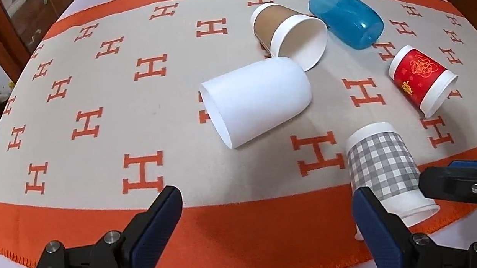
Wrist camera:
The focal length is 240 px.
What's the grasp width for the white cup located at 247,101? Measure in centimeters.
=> 6.1 centimeters
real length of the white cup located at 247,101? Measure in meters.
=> 0.104 meters
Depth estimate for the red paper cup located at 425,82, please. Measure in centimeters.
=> 22.1 centimeters
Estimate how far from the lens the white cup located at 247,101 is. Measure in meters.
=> 0.191 meters
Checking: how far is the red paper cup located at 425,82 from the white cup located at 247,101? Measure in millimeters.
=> 204 millimeters
